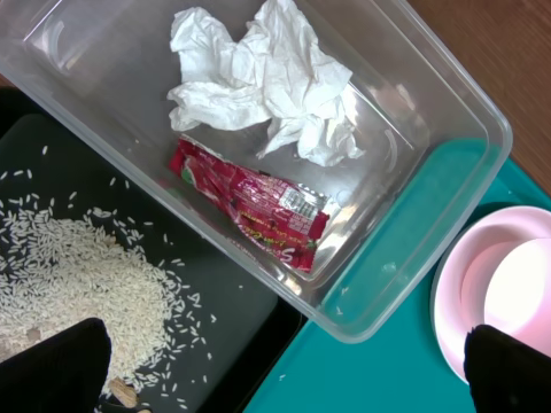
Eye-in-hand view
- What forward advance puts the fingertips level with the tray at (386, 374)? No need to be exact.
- That'd be 0.18 m.
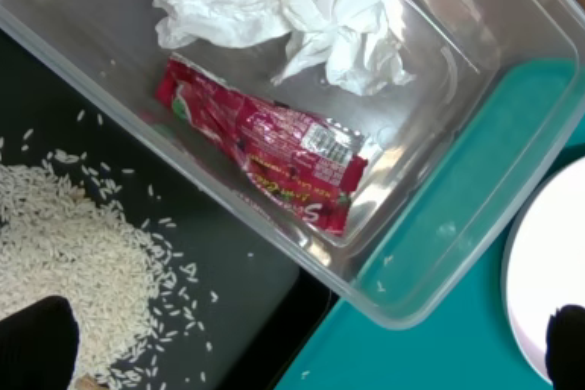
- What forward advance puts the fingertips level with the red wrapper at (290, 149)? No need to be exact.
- That'd be 0.20 m.
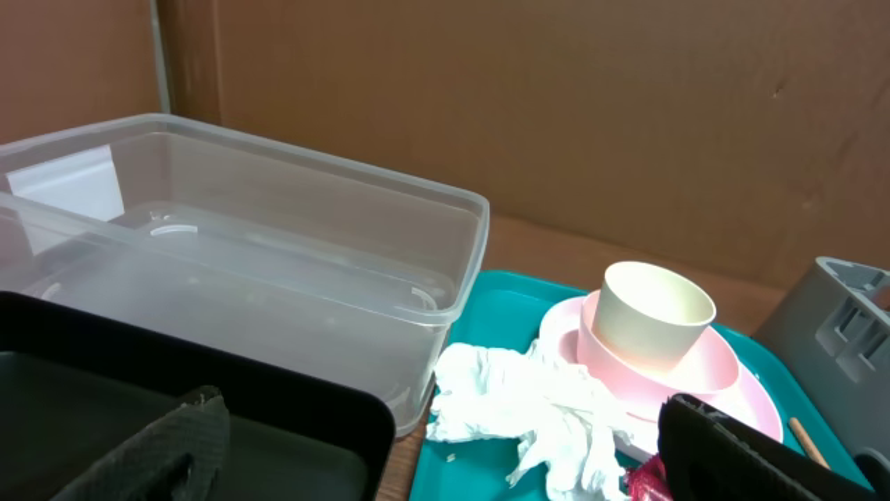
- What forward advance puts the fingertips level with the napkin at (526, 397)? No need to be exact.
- That'd be 0.14 m.
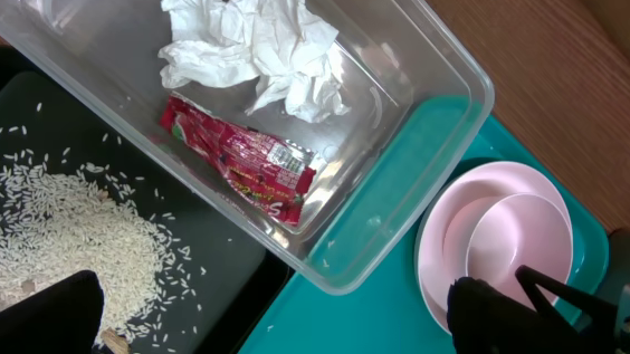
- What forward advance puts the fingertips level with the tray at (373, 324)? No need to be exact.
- That'd be 0.18 m.
